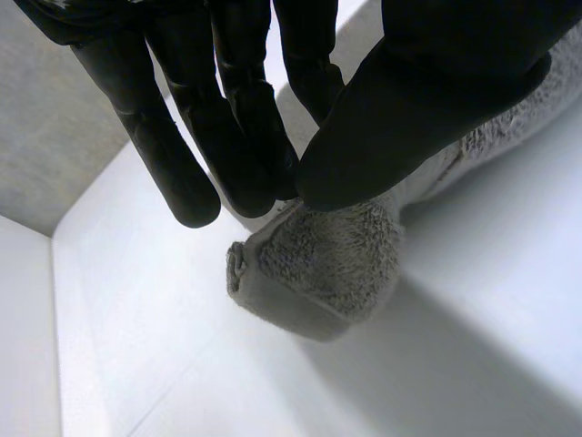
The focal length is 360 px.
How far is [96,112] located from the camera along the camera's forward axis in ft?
2.00

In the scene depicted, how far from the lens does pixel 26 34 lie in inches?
21.43

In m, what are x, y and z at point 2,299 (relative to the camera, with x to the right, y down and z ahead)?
(-0.386, 0.103, 0.472)

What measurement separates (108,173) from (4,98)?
186 millimetres

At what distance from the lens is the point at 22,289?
0.51 m

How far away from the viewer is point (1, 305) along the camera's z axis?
0.46 m

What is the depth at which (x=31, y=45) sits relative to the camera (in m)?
0.55

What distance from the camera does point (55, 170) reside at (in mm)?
614

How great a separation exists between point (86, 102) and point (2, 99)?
11.7 centimetres

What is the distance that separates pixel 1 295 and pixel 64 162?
246 mm

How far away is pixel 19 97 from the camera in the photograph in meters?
0.56

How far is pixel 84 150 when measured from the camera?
621 mm

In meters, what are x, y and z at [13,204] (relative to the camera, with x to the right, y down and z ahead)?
(-0.478, -0.029, 0.607)

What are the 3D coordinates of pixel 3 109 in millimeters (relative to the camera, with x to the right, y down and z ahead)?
(-458, -178, 562)

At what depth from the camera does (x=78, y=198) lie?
0.64 meters
